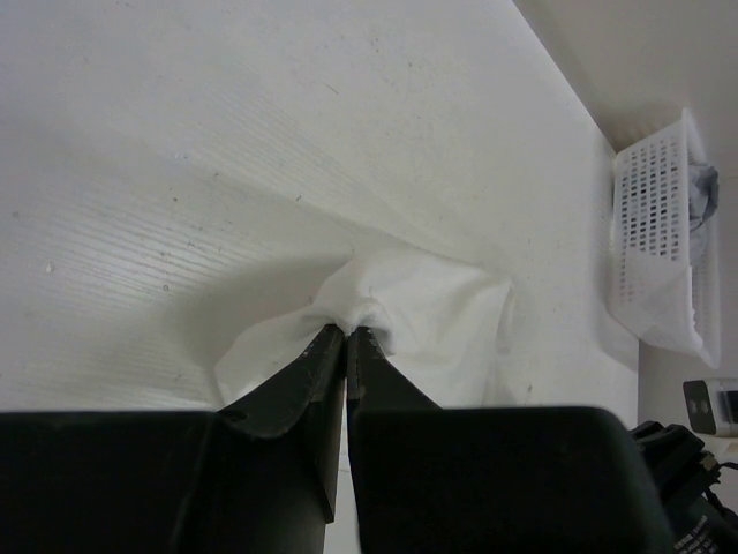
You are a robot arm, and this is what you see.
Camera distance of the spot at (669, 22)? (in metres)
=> 0.525
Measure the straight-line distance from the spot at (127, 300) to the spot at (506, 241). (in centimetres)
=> 36.5
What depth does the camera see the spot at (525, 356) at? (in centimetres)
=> 47.3
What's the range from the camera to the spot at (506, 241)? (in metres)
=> 0.461
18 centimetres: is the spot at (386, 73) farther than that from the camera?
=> Yep
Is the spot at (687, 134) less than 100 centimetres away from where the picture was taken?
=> Yep
